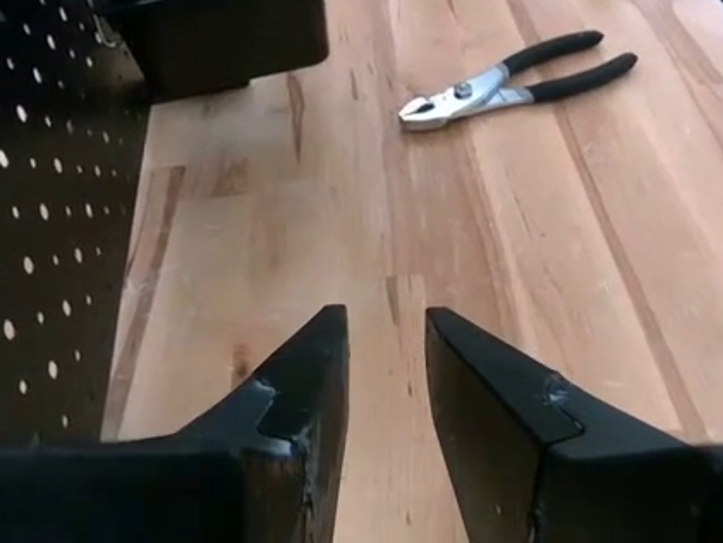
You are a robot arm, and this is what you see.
With the least rotation, the arm should get the black bin at (212, 7) off the edge of the image. Should the camera yaw left or right? right
If the gripper must move toward the pliers at (479, 95), should it shift right or left in this view? right
Should someone push the pliers at (479, 95) leftward, as the camera sees it, to bring it within the gripper's reach? yes
